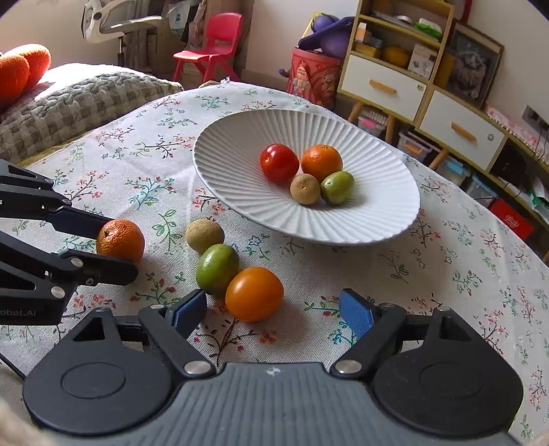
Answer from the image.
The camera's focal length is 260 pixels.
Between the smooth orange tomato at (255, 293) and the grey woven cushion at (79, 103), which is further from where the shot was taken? grey woven cushion
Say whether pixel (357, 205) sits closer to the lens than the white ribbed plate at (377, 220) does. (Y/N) N.
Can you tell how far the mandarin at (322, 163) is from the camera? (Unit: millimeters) 227
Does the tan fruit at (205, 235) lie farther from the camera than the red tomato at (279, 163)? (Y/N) N.
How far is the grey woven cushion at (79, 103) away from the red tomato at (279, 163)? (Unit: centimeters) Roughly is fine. 34
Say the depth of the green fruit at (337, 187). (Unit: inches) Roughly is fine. 8
